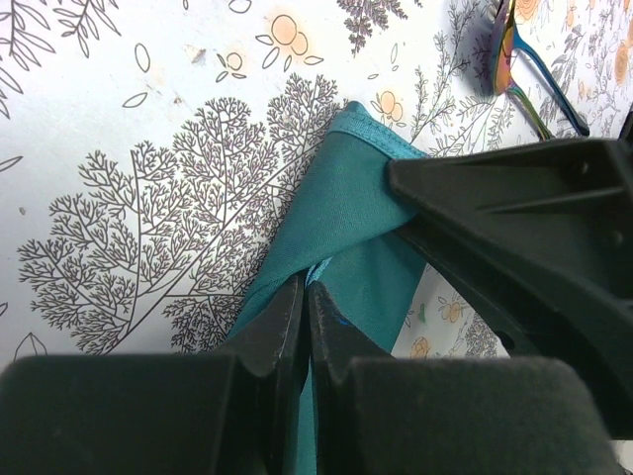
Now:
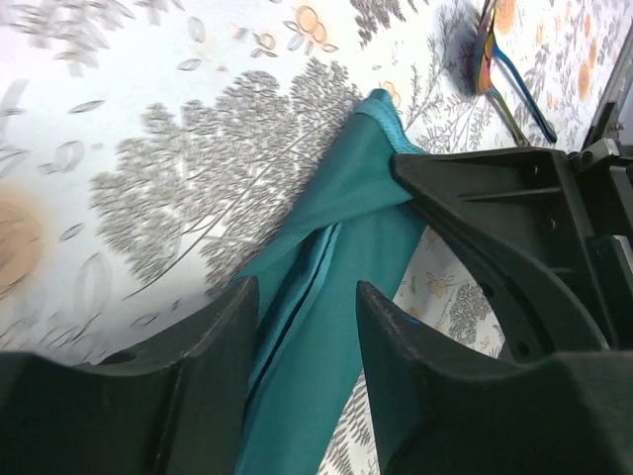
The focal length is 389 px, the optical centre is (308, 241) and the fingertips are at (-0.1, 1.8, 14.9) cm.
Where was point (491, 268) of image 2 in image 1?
[512, 309]
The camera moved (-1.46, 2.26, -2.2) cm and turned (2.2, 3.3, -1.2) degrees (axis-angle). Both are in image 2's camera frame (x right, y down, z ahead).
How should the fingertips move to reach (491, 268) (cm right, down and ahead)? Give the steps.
In image 1: (512, 309)
Lens distortion: small
With the camera's turn undone = (512, 309) rotated by (-2.2, -3.3, 1.2) degrees = (484, 326)
Shift in y = 326 - 268 = 58 px
Pixels from centre = 326 - 241 = 85 px
Depth = (focal length * move down - pixels from centre * move ahead) / shift = (389 * 2.26 - 85 * (-2.2)) / 58 = (879.14 - (-187)) / 58 = 1066.14 / 58 = 18.4 cm
Right of the camera = (x - centre x) * depth / focal length = (491 - 308) * 18.4 / 389 = 8.7 cm
Down from the camera = (y - centre y) * depth / focal length = (268 - 241) * 18.4 / 389 = 1.3 cm
From the fingertips = (right, down, depth) - fingertips = (8.7, 1.3, 18.4) - (-0.1, 1.8, 14.9) = (8.8, -0.5, 3.5) cm
Would closing now pinch that exact spot? no
